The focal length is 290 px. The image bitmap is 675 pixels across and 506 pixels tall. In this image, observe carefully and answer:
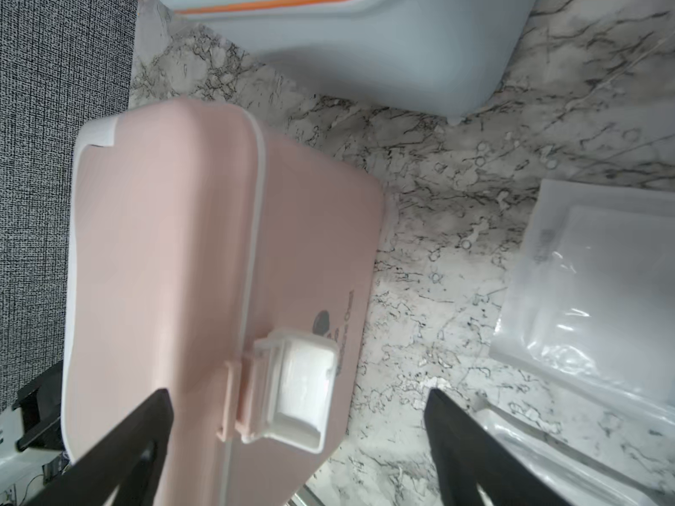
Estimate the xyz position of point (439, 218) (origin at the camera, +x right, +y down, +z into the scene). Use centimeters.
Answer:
(6.5, -2.2, 20.0)

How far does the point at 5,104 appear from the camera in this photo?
1.287ft

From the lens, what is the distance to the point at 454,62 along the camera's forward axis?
134mm

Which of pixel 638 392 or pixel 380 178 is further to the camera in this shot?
pixel 380 178

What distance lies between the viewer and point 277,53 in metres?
0.164

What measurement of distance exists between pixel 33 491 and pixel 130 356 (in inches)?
16.42

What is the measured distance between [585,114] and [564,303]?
9.0 cm

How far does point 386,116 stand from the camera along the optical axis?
0.219 metres

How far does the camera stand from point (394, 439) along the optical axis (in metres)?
0.218

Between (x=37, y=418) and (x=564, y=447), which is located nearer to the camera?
(x=564, y=447)

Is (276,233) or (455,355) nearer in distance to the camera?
(276,233)

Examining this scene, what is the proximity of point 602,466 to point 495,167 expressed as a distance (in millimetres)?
150

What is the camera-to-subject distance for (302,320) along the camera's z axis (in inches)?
5.95

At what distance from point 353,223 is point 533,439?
14.8 cm

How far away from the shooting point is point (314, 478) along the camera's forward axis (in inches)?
10.12

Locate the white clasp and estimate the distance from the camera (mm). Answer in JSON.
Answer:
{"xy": [299, 387], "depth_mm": 116}

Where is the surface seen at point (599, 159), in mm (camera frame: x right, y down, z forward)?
(128, -43, 160)

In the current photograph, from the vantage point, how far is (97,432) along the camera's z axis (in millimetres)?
132
